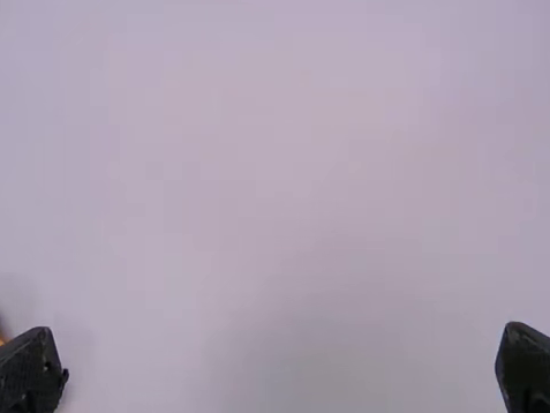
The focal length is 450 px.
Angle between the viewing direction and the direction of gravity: 15 degrees
